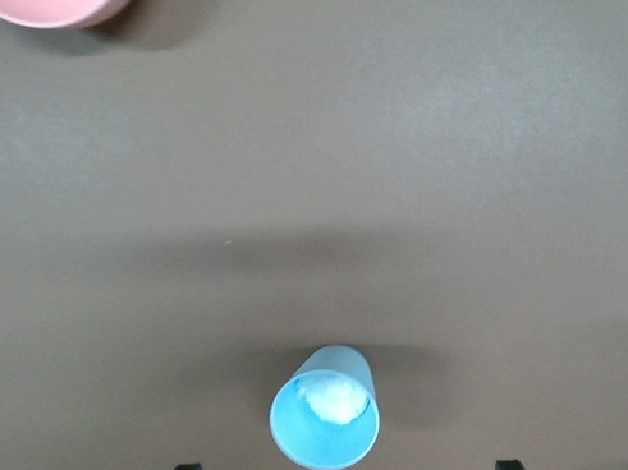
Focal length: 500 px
If I pad the canvas so the pink bowl at pixel (x=41, y=4) ends up centred, which side needs the extra padding, right or left? left
Would someone who claims the pink bowl at pixel (x=41, y=4) lies right of the image centre be mistaken? yes
